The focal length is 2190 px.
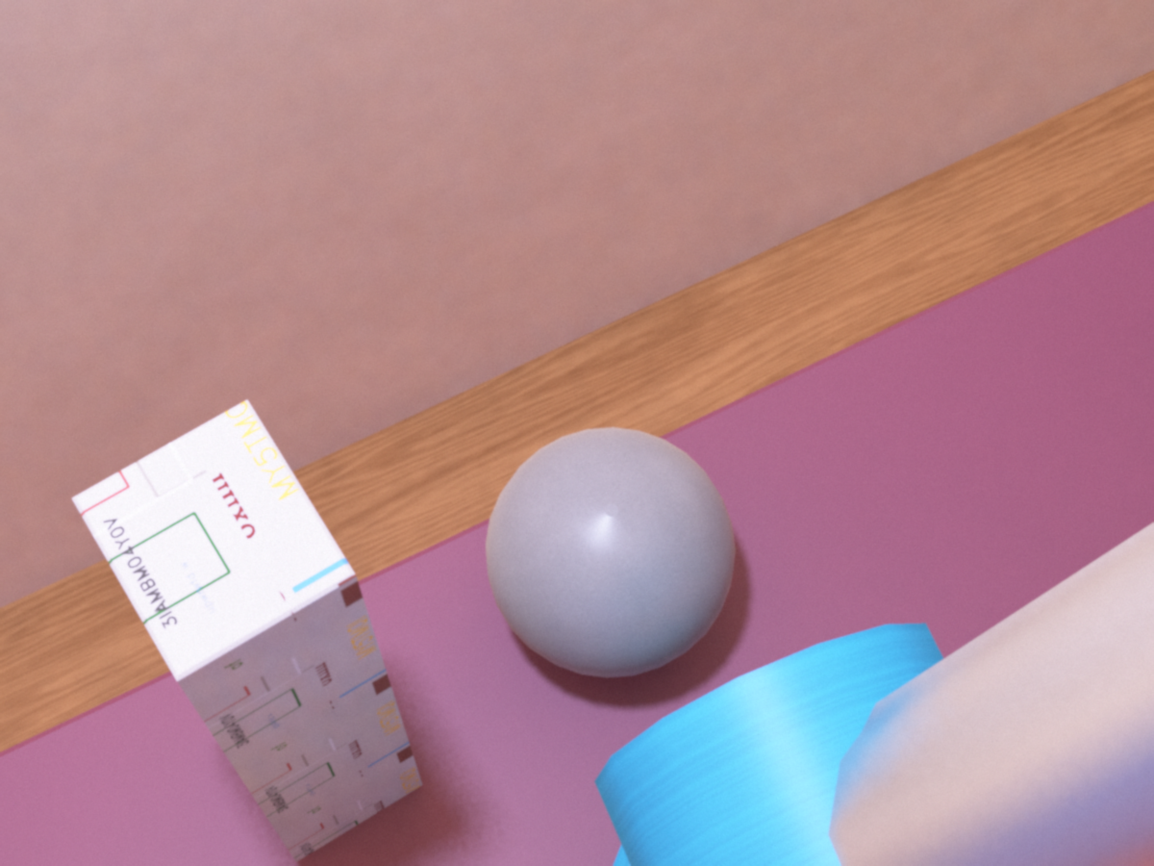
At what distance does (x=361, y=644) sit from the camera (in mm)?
463

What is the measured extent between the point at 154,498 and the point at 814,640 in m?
0.239

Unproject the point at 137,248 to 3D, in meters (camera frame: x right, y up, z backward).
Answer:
(-0.214, 0.090, -1.068)

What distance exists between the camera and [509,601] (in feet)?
1.872

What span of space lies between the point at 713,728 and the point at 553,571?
0.338 feet

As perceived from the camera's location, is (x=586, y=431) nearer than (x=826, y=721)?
No

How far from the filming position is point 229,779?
59.8 cm

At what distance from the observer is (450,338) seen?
52.62 inches

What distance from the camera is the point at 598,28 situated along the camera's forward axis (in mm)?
1096

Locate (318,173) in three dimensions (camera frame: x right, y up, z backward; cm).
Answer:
(-12.8, 12.9, -108.9)

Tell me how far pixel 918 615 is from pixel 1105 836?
0.206m

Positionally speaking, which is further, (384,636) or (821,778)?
(384,636)

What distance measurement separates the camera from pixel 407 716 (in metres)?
0.604

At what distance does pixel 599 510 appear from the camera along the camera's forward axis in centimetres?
55.6

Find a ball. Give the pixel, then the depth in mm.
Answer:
[610, 552], 553 mm

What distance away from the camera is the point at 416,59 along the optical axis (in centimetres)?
103.9

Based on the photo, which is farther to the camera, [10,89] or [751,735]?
[10,89]

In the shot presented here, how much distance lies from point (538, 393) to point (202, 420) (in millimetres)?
243
